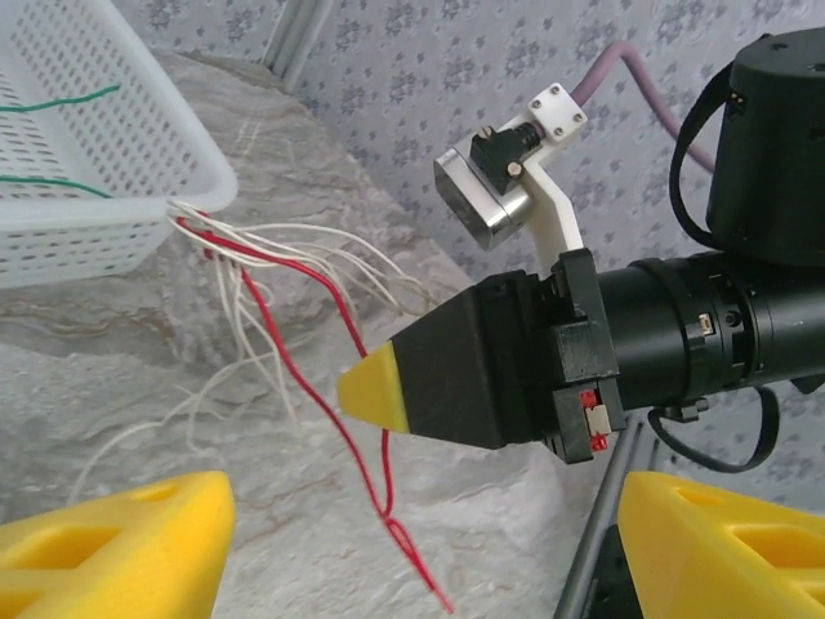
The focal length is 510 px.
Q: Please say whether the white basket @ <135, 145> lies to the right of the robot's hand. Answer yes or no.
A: No
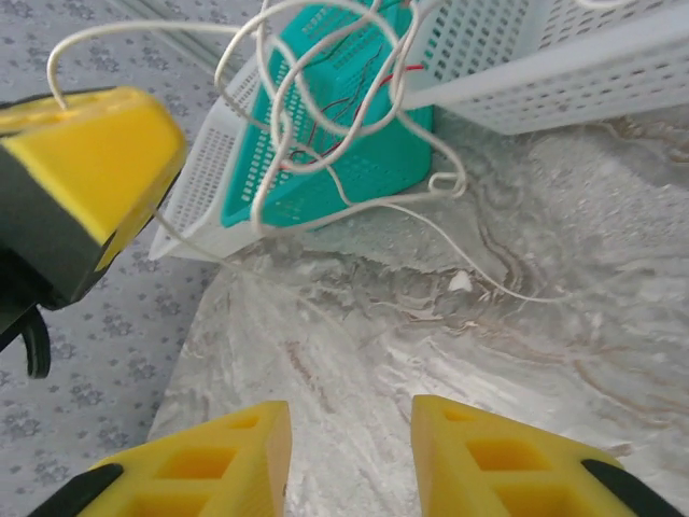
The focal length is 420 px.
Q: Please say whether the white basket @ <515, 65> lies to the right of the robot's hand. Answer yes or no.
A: Yes
